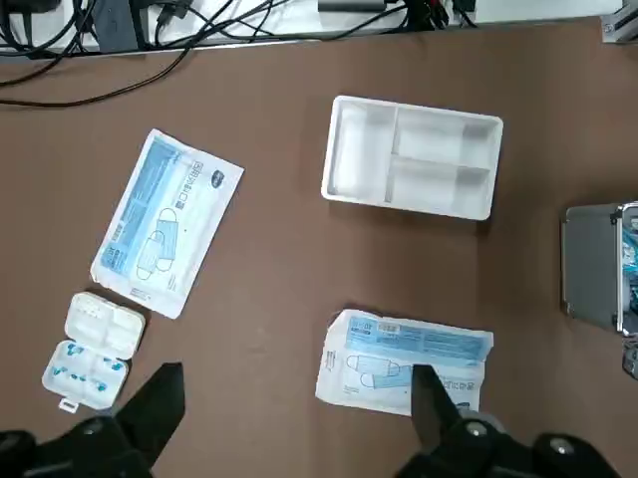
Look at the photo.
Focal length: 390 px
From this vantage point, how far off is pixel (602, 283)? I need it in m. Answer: 0.475 metres
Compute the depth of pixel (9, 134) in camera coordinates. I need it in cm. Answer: 57.3 centimetres
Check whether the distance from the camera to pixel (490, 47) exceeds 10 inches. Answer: Yes
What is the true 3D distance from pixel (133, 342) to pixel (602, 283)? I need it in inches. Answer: 25.2 inches
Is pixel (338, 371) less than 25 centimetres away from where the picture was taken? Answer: No
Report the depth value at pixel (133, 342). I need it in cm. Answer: 56.9 centimetres
